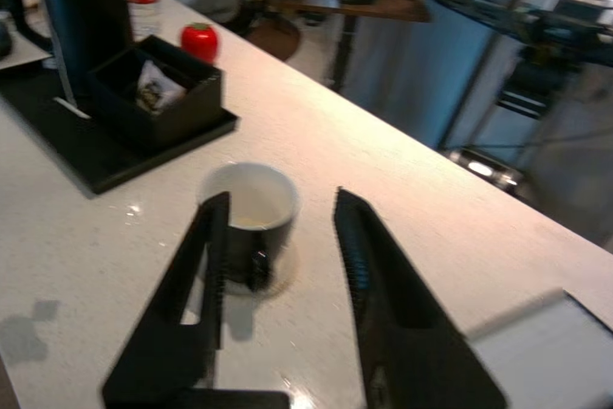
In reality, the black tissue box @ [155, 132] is 18 cm wide.
